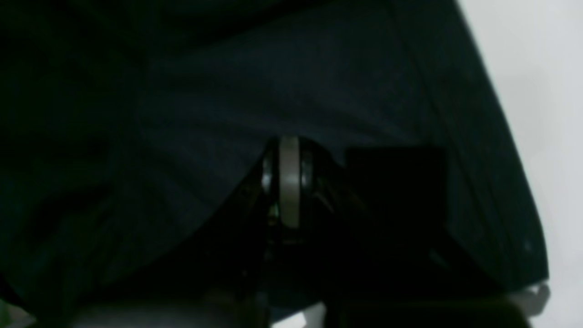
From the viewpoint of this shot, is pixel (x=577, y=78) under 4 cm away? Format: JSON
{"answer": false}
